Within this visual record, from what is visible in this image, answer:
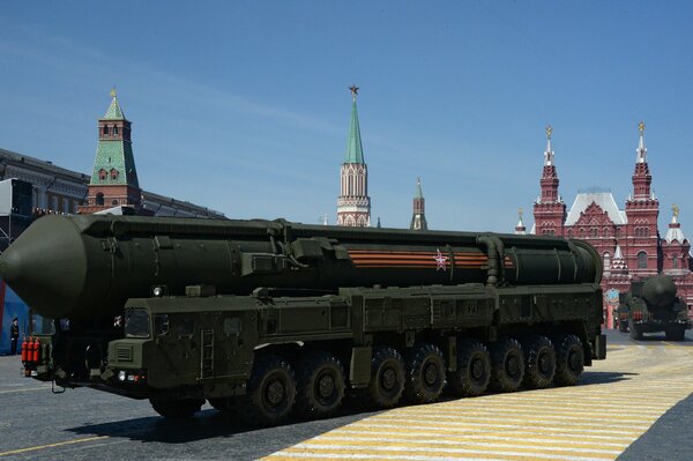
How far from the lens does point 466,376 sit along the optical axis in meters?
17.8

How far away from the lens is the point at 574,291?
20.7 meters

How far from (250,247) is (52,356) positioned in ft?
12.0

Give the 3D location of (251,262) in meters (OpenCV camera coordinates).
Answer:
(-1.60, 0.54, 14.70)

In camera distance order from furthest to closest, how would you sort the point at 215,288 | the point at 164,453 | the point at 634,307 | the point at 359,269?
the point at 634,307 → the point at 359,269 → the point at 215,288 → the point at 164,453

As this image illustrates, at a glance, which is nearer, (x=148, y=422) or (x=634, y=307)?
(x=148, y=422)

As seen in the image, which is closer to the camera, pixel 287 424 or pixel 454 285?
pixel 287 424

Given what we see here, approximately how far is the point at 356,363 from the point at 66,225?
553 cm

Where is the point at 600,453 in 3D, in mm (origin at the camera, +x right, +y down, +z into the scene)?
(3303, 2904, 11391)

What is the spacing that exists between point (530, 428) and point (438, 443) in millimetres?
2059

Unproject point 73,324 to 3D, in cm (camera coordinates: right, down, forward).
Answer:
(-439, 150, 1405)

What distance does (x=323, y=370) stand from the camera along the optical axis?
1502cm

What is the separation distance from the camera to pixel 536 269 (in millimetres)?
20453

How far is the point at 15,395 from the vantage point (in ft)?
62.6

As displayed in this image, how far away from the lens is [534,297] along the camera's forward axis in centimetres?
1944

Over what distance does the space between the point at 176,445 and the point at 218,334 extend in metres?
1.80

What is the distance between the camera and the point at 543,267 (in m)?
20.7

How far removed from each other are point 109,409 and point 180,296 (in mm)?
4513

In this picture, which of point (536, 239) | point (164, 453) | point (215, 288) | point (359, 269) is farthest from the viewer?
point (536, 239)

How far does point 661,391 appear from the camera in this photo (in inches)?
766

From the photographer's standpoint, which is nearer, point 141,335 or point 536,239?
point 141,335

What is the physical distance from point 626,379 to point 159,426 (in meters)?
13.4

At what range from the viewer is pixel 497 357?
18.6m
